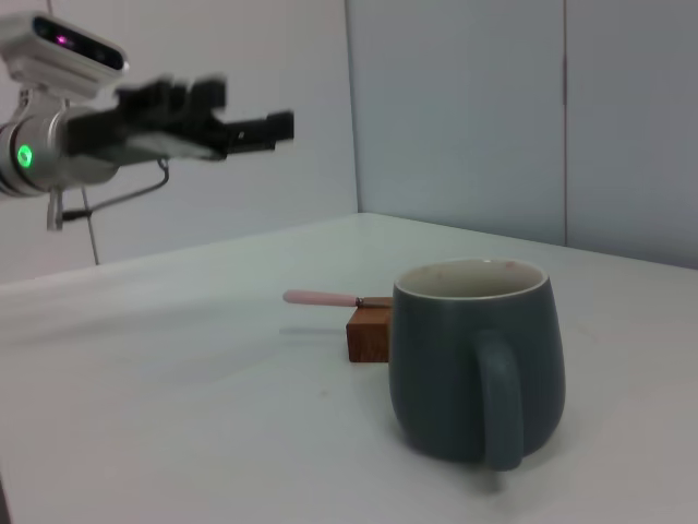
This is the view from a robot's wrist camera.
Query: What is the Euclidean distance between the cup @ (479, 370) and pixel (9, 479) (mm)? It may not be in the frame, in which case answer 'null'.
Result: Best guess: 259 mm.
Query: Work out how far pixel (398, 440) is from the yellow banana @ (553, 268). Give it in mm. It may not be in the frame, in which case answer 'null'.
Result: null
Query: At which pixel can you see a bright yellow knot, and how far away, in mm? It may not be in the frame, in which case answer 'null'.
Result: null
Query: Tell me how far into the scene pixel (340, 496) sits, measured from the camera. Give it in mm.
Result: It's 318 mm away.
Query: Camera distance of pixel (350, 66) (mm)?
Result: It's about 1000 mm away.
